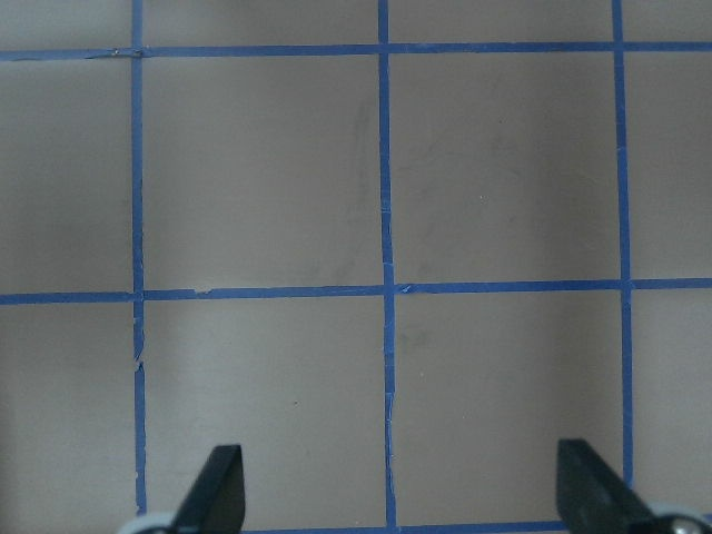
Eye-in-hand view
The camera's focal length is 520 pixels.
Query: What's the camera depth reading for the point at [565, 289] (millimetres)? Tell me briefly.
Result: Roughly 511 mm.
Query: How much distance separates the camera from the point at [116, 98] (millimetres)? Tell me briefly.
Result: 500 mm, roughly.
Query: Estimate the distance from the camera to the point at [199, 142]. [millimetres] Tell me briefly.
Result: Roughly 502 mm.
Query: Is the gap between the camera and the point at [358, 415] smaller than 900 mm? Reply YES or NO.
Result: YES.
Query: How far is the point at [358, 415] to the point at [100, 487] (millimetres)? Tell me briefly.
Result: Approximately 260 mm.
